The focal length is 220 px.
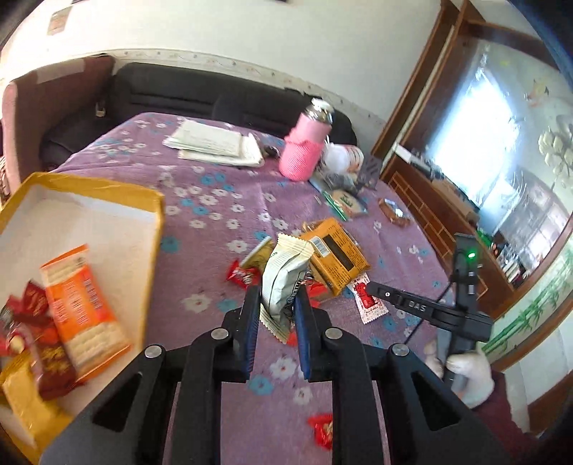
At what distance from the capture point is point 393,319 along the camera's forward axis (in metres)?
0.290

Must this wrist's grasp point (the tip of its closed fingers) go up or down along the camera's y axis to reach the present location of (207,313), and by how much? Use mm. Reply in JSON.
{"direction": "down", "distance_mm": 45}

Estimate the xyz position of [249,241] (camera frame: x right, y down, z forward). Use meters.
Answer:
(-0.037, 0.009, 0.303)

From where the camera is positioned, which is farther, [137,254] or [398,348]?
[137,254]

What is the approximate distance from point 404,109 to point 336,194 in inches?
58.89

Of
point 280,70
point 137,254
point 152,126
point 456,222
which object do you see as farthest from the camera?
point 280,70

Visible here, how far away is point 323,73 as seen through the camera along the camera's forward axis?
4.462 feet

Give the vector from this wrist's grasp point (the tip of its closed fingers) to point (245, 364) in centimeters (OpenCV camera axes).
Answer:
(-1.1, 1.1, -6.3)

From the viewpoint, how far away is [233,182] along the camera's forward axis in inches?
15.27

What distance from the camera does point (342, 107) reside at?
1.557 meters

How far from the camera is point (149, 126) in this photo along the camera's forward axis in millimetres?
458

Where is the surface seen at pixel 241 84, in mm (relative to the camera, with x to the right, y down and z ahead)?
(-232, -1003, 1216)

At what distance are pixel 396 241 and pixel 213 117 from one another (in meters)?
1.253

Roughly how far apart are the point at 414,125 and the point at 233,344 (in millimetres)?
1688

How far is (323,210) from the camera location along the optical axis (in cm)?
42.8

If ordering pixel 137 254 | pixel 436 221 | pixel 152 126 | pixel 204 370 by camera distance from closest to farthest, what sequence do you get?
pixel 204 370
pixel 137 254
pixel 152 126
pixel 436 221

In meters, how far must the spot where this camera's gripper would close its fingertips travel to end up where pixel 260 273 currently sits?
0.125

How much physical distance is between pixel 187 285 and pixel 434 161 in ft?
5.397

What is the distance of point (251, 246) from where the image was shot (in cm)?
29.8

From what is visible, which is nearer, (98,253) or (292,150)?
(98,253)

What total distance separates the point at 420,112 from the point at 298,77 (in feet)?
3.083

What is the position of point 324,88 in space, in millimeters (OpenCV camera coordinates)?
(389, -1167, 1447)

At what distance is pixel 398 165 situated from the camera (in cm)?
130.2

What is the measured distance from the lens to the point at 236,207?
1.132 ft

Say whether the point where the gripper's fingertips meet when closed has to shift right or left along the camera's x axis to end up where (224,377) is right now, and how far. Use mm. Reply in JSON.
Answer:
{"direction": "left", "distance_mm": 18}

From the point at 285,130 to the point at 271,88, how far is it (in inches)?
12.97

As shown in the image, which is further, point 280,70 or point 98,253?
point 280,70
